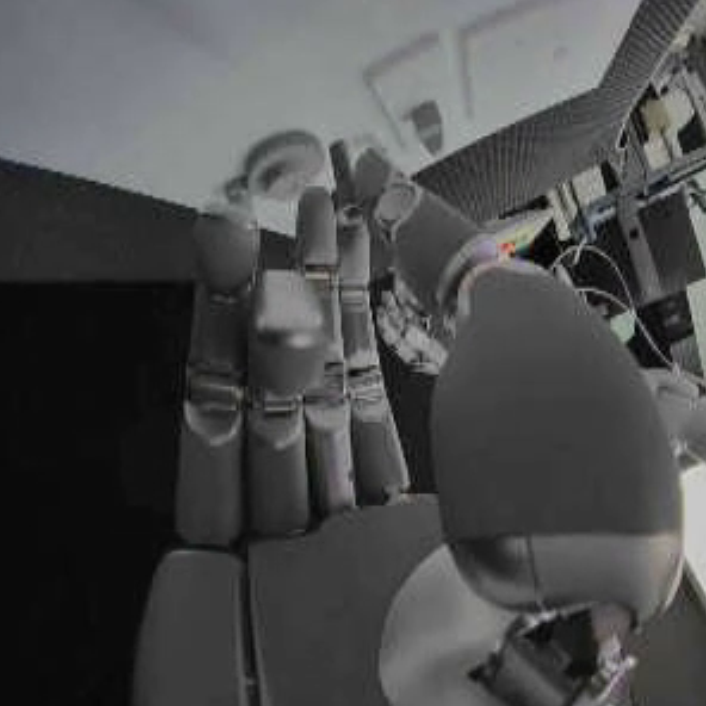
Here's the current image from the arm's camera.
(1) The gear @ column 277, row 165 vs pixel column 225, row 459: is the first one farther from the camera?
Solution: yes
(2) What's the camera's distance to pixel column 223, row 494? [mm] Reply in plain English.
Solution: The distance between the lens and pixel column 223, row 494 is 81 mm.
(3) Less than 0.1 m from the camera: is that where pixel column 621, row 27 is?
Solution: no
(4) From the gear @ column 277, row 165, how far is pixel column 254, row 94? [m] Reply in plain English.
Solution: Between the gear @ column 277, row 165 and pixel column 254, row 94, the distance is 0.058 m.
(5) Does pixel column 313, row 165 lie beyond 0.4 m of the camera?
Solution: no
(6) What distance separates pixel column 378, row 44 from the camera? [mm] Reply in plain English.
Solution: Pixel column 378, row 44 lies at roughly 150 mm from the camera.
